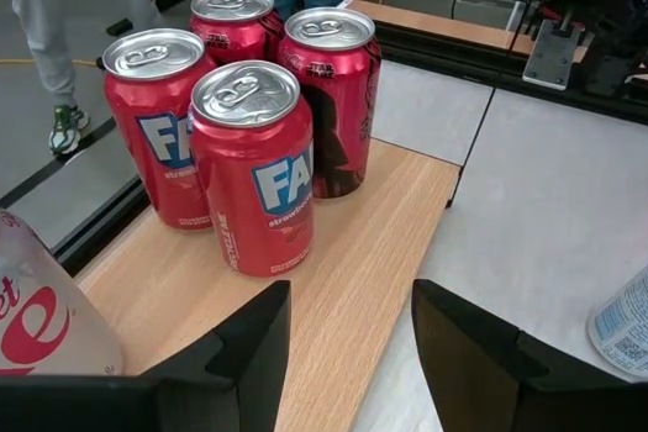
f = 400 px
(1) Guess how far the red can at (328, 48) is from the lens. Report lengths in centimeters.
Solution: 22.2 centimeters
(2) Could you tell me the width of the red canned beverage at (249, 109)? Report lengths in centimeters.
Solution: 5.7 centimeters
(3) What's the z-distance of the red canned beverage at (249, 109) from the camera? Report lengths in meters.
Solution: 0.182 meters
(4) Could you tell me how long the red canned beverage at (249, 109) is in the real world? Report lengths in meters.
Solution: 0.125 meters
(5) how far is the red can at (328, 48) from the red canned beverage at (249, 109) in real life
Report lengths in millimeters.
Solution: 71 millimeters
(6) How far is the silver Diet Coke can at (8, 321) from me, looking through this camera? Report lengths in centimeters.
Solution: 13.7 centimeters
